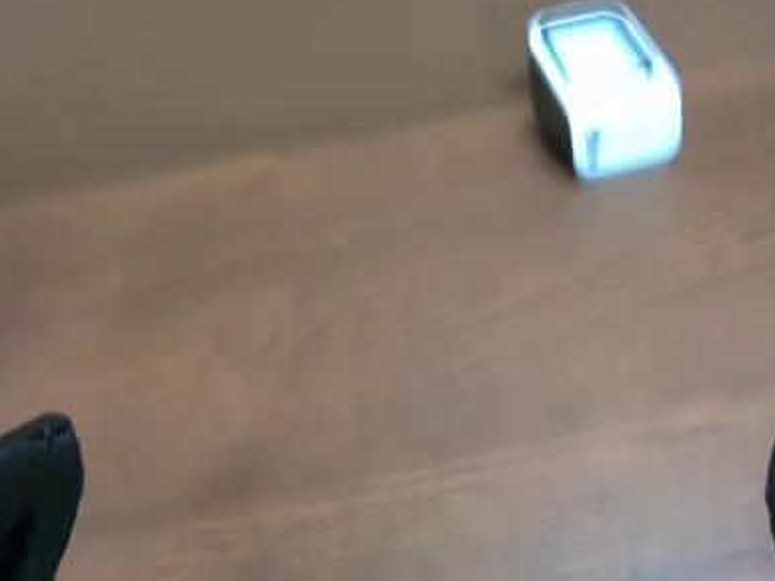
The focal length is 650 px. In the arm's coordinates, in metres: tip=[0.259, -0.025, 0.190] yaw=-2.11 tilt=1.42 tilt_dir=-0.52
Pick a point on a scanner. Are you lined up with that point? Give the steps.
Scanner: at (607, 91)
Where the gripper would land, going straight down: below the image
Gap right in the image ≈ 0.129 m
Gap up in the image ≈ 0.400 m
Image right, in the arm's axes = (cos(yaw), sin(yaw)) = (cos(-2.11), sin(-2.11)) = (-0.513, -0.858)
Image up, in the arm's axes = (-sin(yaw), cos(yaw)) = (0.858, -0.513)
Move = gap right · image right + gap up · image up = 0.129 · (-0.513, -0.858) + 0.400 · (0.858, -0.513) = (0.277, -0.316) m
New position = tip + move = (0.259, -0.025) + (0.277, -0.316) = (0.536, -0.341) m
Distance to move = √(0.277² + (-0.316)²) = 0.420 m
Lined up (within 0.02 m)? 0.420 ≥ 0.02, so no
